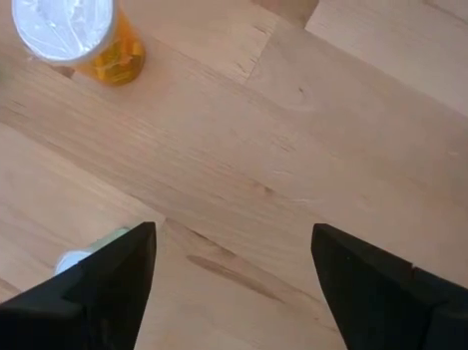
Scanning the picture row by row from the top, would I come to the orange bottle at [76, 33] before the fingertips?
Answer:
Yes
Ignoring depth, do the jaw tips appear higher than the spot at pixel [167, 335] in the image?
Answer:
Yes
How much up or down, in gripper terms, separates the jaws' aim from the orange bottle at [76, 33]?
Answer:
Up: 6.6 centimetres
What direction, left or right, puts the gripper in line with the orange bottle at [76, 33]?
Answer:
Left
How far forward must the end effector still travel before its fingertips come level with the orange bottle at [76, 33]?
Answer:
Around 5.4 centimetres
